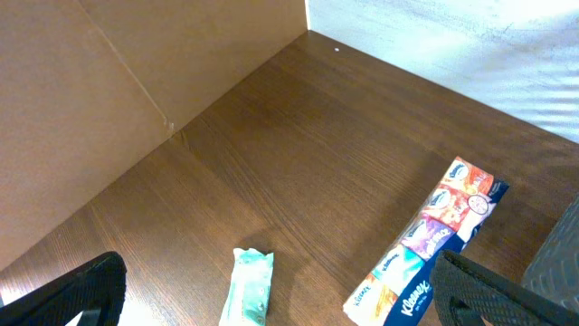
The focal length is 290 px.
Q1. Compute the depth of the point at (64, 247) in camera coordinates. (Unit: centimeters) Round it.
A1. Approximately 51 centimeters

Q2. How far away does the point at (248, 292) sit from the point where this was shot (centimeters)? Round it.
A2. Approximately 39 centimeters

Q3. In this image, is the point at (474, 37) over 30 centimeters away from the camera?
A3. Yes

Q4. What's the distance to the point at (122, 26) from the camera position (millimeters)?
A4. Approximately 437 millimeters

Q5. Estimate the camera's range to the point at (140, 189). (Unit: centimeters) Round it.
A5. Approximately 55 centimeters

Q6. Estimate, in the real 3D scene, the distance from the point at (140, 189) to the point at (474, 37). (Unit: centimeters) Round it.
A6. Approximately 64 centimeters

